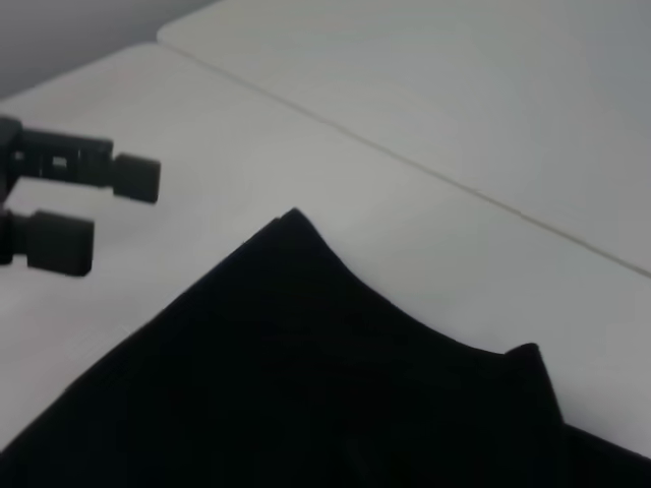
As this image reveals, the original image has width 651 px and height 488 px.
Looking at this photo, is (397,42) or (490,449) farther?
(397,42)

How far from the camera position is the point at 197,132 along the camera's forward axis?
51.5 cm

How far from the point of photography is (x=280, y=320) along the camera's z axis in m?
0.34

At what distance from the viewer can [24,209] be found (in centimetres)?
46.0

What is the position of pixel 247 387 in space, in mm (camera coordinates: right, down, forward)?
(-41, 71, 306)

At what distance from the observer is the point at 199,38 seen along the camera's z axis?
2.179 feet

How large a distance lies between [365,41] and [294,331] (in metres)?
0.37

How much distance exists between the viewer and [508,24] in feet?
1.93

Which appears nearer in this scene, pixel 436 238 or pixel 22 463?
pixel 22 463

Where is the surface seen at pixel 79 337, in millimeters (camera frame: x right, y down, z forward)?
(-144, 52, 355)

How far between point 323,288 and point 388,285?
3.7 centimetres

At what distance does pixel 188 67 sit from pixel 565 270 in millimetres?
426

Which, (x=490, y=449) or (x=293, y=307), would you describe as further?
(x=293, y=307)

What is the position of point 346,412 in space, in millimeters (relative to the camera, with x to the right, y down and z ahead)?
(7, 78, 290)

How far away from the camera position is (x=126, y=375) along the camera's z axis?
1.054 ft

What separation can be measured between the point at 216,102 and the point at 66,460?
34.9 cm

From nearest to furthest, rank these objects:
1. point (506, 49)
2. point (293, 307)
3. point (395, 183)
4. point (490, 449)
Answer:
point (490, 449)
point (293, 307)
point (395, 183)
point (506, 49)

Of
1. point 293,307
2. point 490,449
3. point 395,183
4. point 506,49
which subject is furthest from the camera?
point 506,49

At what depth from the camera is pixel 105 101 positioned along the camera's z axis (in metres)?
0.58

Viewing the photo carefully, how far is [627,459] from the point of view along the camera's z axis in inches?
10.06

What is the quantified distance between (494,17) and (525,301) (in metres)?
0.37

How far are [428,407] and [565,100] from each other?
30.1cm

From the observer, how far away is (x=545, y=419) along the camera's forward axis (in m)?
0.27
